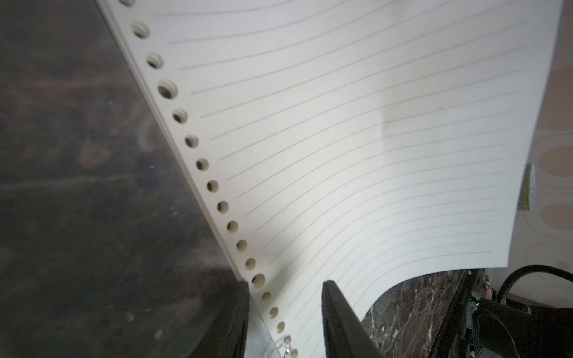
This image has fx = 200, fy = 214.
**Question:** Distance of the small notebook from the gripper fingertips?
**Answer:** The gap is 93 mm.

